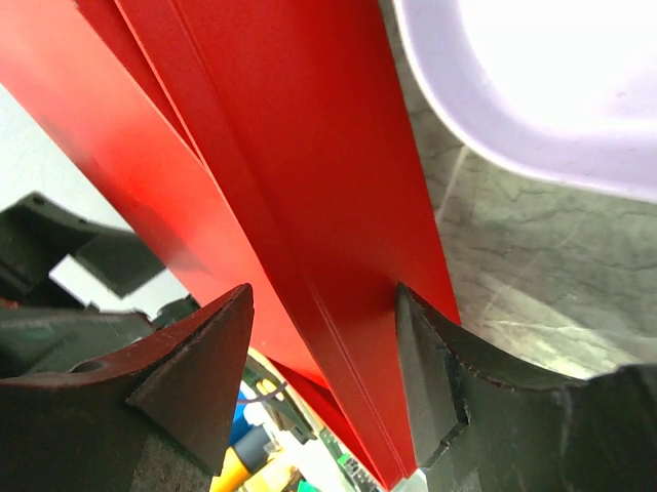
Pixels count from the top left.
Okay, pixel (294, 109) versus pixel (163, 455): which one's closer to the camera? pixel (163, 455)
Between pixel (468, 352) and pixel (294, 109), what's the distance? around 7.4 centimeters
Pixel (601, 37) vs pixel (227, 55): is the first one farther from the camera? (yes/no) no
